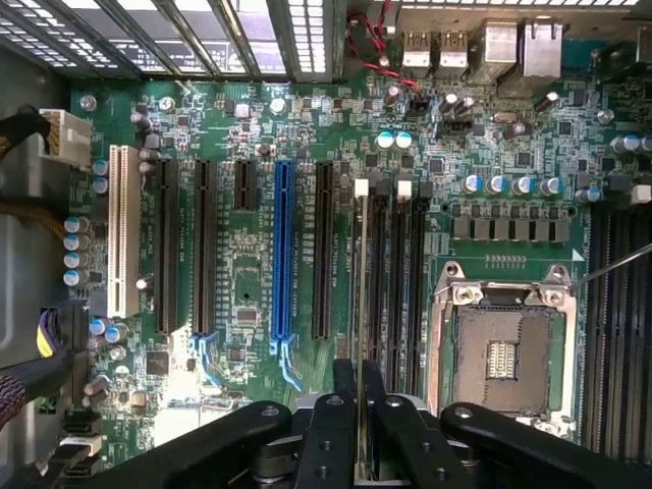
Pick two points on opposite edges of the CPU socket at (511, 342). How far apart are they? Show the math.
Physical size ≈ 7.7 cm
Edges: (429, 340), (575, 345)
Size in the image = √((575 - 429)² + (345 - 340)²) = 146 px
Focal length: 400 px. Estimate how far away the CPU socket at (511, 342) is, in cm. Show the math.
Distance from the camera = focal length × physical size / size in the image = 400 × 7.7 / 146 = 21.1 cm
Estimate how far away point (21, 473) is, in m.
0.196
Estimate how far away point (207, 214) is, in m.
0.203
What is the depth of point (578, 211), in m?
0.209
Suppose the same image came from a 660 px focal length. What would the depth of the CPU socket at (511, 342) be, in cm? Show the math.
Distance from the camera = focal length × physical size / size in the image = 660 × 7.7 / 146 = 34.8 cm
